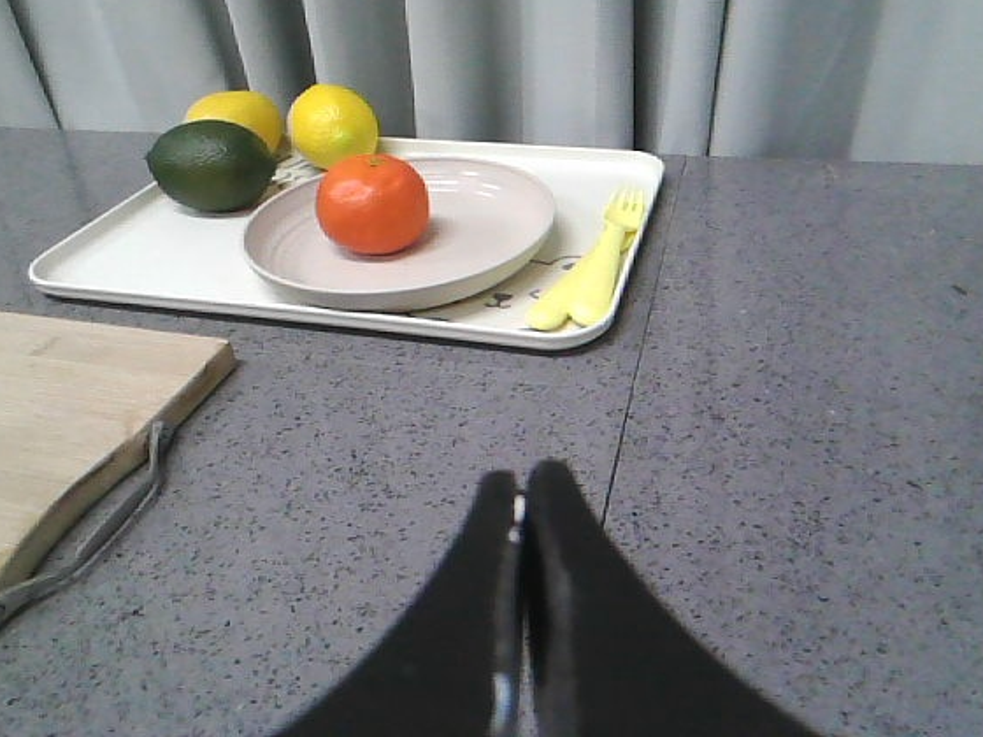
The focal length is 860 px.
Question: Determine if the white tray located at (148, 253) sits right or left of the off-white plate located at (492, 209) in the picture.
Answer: left

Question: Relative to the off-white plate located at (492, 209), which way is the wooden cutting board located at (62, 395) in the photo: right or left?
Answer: left

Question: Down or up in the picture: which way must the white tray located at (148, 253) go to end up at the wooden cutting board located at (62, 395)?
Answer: down

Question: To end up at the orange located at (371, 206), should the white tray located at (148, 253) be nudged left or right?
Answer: right

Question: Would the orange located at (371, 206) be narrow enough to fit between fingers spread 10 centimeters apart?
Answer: yes

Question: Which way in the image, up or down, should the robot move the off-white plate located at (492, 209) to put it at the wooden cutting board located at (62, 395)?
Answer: down

